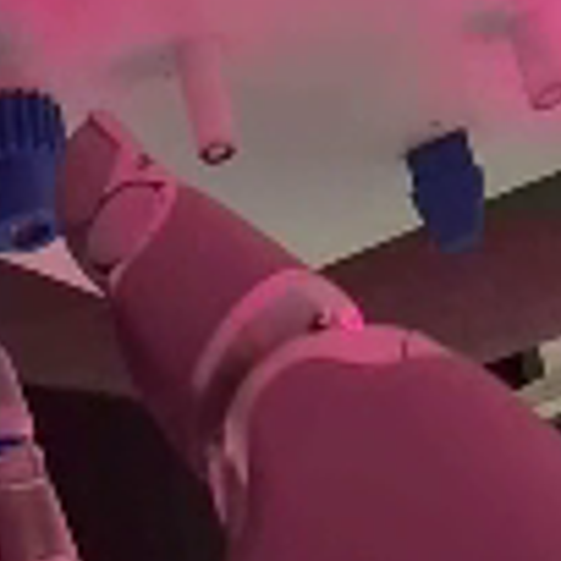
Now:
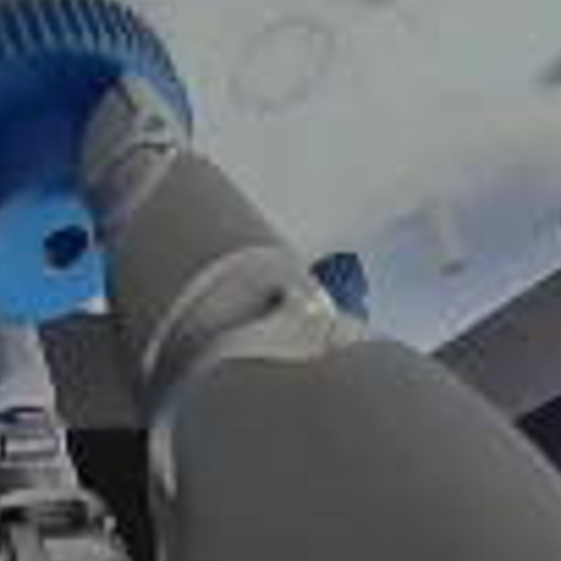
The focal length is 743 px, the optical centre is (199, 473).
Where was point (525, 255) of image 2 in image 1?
[342, 190]
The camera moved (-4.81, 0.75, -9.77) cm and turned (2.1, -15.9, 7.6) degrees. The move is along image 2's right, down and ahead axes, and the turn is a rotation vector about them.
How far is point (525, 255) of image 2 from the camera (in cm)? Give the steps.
Same point in image 1: (342, 190)
Lens distortion: too large to triangulate
Depth ≈ 30.0 cm
